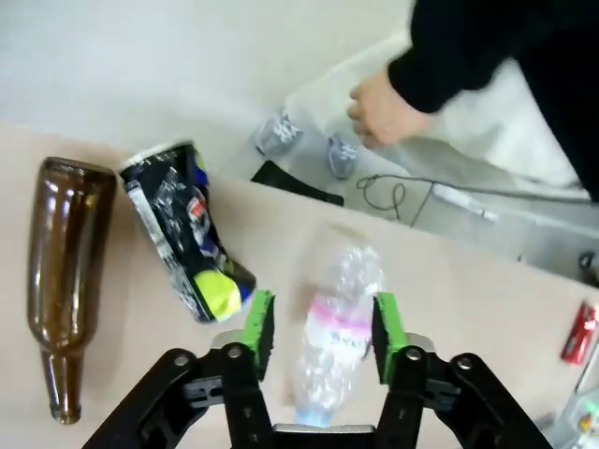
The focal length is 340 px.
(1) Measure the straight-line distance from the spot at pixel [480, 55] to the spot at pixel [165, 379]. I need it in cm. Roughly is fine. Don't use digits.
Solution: thirty-one centimetres
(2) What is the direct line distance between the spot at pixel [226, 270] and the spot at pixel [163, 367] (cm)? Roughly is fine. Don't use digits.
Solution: eleven centimetres
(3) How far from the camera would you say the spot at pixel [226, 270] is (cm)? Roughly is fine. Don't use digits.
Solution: twenty centimetres
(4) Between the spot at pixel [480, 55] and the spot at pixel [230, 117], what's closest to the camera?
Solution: the spot at pixel [480, 55]
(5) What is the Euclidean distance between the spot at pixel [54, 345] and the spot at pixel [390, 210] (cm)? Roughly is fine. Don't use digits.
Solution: one hundred twenty-eight centimetres
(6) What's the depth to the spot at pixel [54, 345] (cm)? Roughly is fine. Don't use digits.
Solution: seventeen centimetres
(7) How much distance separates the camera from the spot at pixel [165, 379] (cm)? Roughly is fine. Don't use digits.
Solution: nine centimetres
